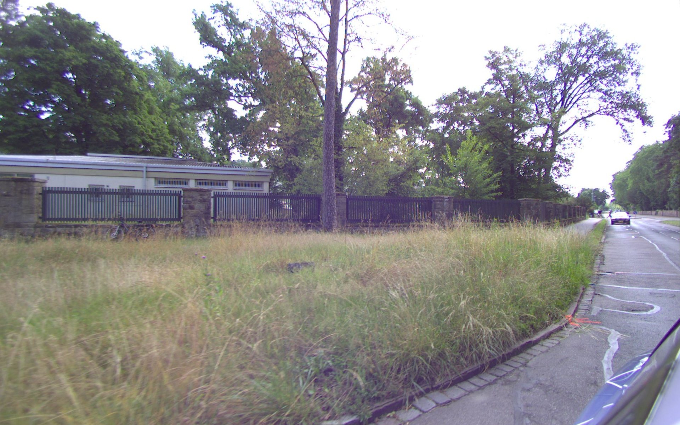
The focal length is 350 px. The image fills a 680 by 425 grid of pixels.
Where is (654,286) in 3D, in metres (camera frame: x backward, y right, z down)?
(-7.40, 6.72, 1.58)

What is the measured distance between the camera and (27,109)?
2876cm

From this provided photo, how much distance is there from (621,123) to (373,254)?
5080cm

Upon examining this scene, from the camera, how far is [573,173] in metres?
44.1

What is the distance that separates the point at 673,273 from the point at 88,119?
3866 cm

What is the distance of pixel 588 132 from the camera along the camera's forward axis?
147 feet

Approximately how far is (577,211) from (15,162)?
54.8 metres

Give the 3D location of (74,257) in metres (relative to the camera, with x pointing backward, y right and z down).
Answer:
(-6.34, -4.72, 0.85)

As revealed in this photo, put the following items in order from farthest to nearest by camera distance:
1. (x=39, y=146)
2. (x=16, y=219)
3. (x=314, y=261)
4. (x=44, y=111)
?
(x=44, y=111) > (x=39, y=146) > (x=16, y=219) > (x=314, y=261)

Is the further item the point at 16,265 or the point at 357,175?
the point at 357,175

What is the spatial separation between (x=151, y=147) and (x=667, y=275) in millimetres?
34417

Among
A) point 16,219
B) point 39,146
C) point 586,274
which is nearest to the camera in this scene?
point 586,274

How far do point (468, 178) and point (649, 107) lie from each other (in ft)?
92.2

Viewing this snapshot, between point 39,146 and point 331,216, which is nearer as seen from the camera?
point 331,216

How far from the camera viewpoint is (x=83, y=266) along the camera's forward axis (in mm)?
6202

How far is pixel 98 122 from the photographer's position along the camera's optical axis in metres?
29.2

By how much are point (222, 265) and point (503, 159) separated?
30615 mm

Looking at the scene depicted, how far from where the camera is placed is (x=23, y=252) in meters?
7.67

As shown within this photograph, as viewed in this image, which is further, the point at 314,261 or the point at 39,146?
the point at 39,146

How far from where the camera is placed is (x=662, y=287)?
7.28 m

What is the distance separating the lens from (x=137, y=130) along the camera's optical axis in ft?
100

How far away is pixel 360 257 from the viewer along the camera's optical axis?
21.4ft

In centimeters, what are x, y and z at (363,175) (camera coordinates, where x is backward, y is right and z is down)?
(-1875, 151, -171)
